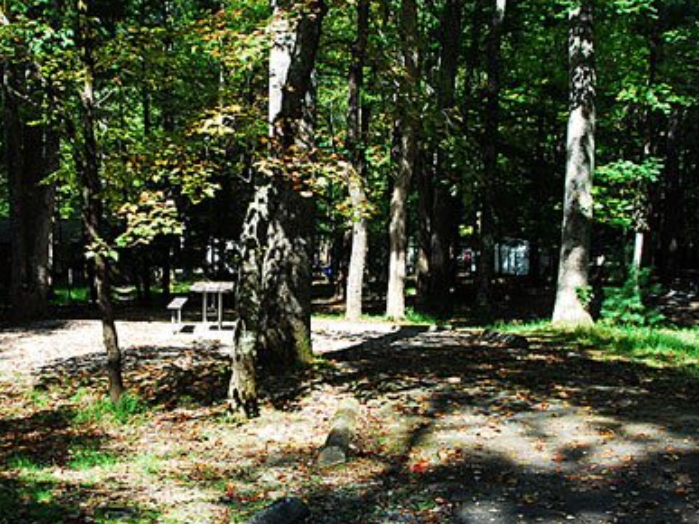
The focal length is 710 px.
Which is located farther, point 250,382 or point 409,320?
point 409,320

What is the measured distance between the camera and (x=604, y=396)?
29.0ft

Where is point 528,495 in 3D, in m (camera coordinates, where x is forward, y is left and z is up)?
(5.71, -1.40, -1.85)

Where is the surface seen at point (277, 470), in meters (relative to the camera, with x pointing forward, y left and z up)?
(6.56, 0.68, -1.95)

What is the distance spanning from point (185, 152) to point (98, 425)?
10.9ft

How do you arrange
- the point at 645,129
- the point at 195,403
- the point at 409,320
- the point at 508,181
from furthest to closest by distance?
1. the point at 645,129
2. the point at 508,181
3. the point at 409,320
4. the point at 195,403

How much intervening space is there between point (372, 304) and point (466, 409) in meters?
14.9

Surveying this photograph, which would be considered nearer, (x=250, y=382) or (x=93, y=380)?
(x=250, y=382)

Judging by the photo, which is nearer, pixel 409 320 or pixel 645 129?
pixel 409 320

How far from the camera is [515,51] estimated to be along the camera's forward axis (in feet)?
76.3

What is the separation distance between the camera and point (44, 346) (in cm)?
1303

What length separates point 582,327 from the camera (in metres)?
13.6

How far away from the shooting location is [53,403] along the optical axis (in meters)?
8.97

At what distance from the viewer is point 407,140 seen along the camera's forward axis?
15932mm

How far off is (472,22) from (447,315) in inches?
401

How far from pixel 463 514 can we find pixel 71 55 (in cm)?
609

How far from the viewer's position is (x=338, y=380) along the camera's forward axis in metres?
9.73

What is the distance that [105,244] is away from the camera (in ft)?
24.6

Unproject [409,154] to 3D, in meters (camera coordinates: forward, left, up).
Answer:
(17.08, -1.37, 2.53)

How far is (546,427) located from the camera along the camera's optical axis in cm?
760

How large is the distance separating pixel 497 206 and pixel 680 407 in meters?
14.3

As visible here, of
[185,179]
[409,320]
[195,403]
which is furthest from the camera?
[409,320]

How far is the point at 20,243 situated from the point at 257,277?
426 inches
